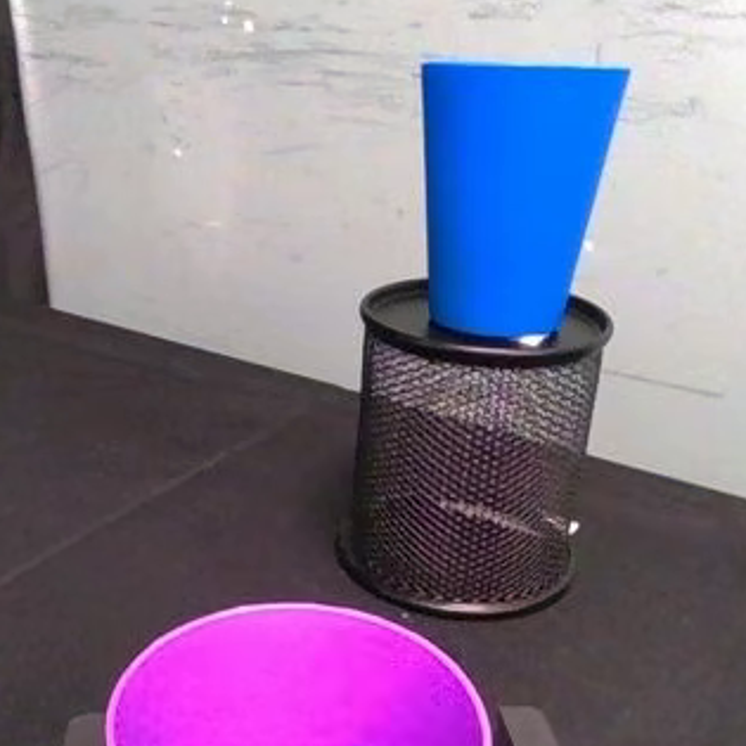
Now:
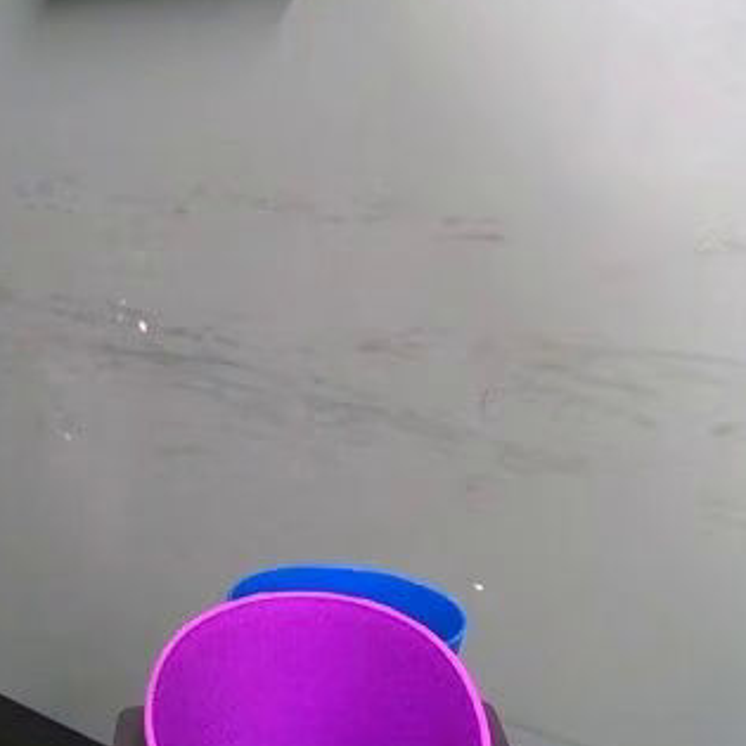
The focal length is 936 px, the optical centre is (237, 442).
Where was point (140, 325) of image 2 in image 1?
[246, 25]
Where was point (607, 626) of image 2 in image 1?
[715, 267]
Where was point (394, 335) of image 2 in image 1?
out of view
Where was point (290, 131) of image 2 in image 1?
out of view
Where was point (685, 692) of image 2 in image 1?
out of view
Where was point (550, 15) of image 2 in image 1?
out of view
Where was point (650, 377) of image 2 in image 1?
out of view
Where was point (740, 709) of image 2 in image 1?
out of view
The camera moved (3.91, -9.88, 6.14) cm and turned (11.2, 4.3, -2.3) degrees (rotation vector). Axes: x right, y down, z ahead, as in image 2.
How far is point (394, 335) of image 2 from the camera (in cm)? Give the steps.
In image 1: out of view, so can't triangulate
Depth by eye ~ 65.8 cm
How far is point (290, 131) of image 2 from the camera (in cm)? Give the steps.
In image 1: out of view, so can't triangulate
Depth by eye ~ 68.3 cm
